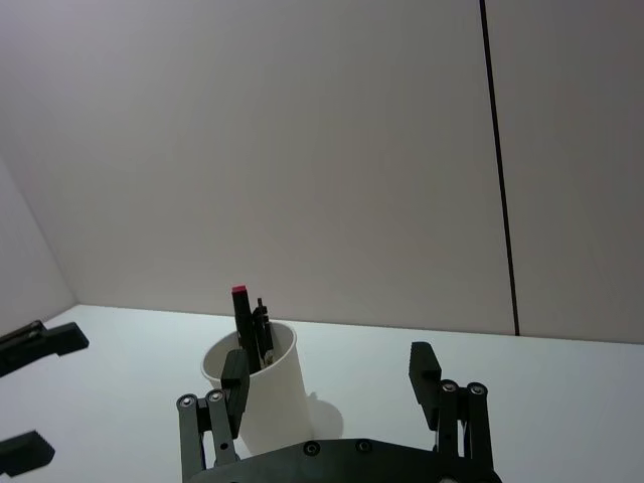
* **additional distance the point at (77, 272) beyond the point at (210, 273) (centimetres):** 21.5
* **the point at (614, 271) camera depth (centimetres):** 37.9
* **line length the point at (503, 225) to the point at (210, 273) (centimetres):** 46.0
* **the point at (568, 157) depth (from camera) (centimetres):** 35.9
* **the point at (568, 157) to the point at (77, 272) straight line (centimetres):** 94.2
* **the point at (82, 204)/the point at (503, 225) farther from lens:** point at (82, 204)
